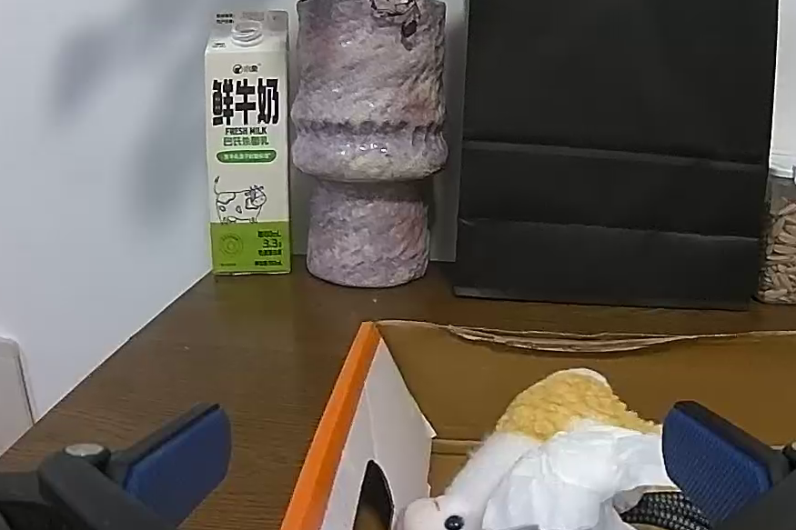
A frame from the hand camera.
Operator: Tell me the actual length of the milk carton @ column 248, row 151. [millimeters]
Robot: Lengthwise, the milk carton @ column 248, row 151 comes in at around 231 millimeters.
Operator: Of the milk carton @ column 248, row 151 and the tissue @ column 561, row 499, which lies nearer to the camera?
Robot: Of the two, the milk carton @ column 248, row 151 and the tissue @ column 561, row 499, the one nearest the camera is the tissue.
